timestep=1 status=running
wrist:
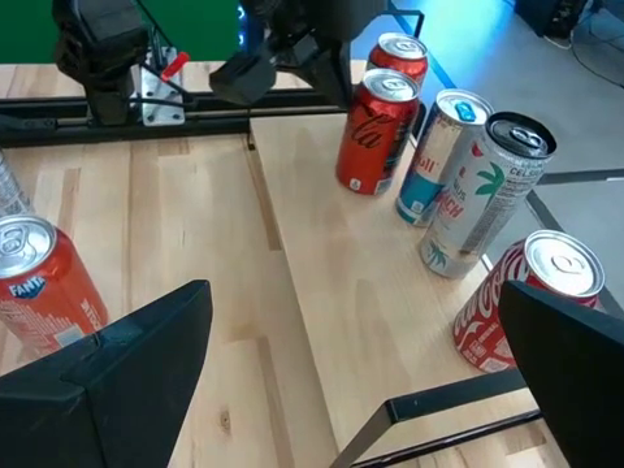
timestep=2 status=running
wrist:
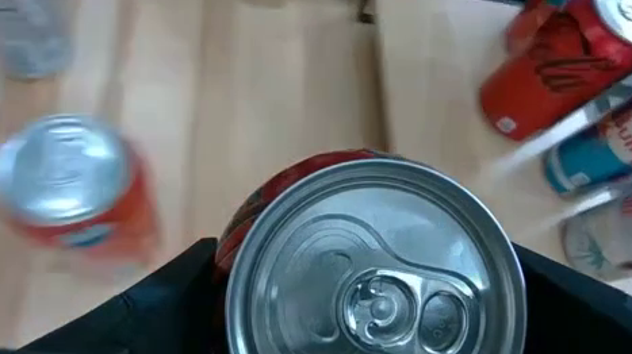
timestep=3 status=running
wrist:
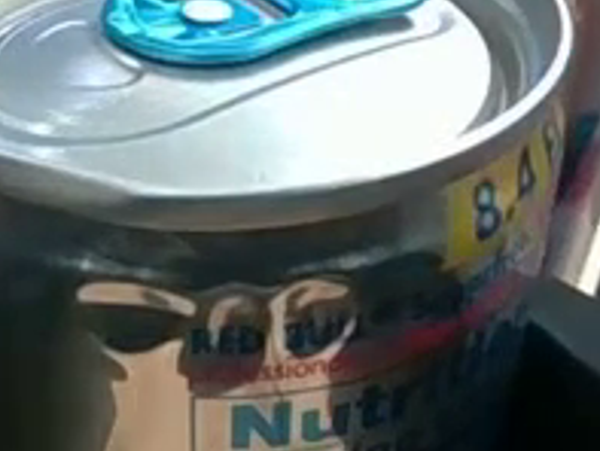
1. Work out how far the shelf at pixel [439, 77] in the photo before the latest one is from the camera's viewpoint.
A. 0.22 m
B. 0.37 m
B.
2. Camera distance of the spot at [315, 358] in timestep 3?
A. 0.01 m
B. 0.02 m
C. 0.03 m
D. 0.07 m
D.
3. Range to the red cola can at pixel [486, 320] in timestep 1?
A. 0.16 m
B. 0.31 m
B.
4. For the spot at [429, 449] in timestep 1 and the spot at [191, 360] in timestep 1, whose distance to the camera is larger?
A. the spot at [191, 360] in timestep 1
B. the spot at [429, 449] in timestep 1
B.
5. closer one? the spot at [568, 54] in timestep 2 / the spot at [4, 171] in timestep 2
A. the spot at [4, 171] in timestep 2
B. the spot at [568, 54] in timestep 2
A.
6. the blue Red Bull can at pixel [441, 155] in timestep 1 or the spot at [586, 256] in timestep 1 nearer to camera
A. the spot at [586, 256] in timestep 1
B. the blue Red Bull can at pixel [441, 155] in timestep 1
A.
